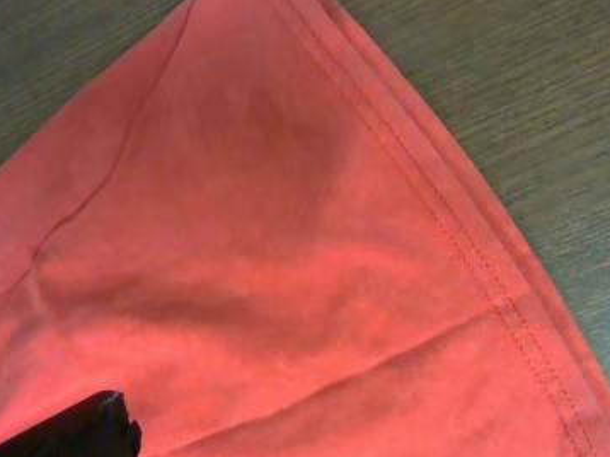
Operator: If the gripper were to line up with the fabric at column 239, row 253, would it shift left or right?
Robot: left
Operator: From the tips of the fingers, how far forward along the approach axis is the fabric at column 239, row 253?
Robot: 11.4 centimetres
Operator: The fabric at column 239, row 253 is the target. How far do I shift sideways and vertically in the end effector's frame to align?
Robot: left: 5.7 centimetres and down: 2.8 centimetres
